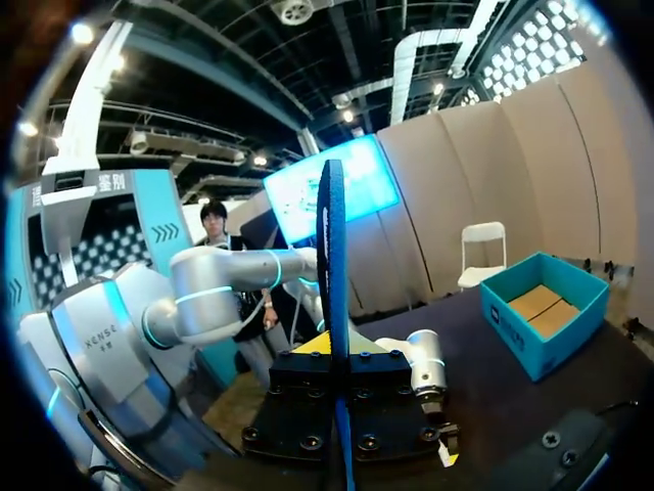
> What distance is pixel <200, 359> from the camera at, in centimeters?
177.0 cm.
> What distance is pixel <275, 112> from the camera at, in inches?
136.0 in.
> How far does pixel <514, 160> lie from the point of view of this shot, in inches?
58.8 in.
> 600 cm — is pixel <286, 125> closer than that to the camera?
Yes.
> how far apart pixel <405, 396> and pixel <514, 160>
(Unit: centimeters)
243.6 cm.
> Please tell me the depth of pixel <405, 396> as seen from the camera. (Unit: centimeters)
6.6 cm.
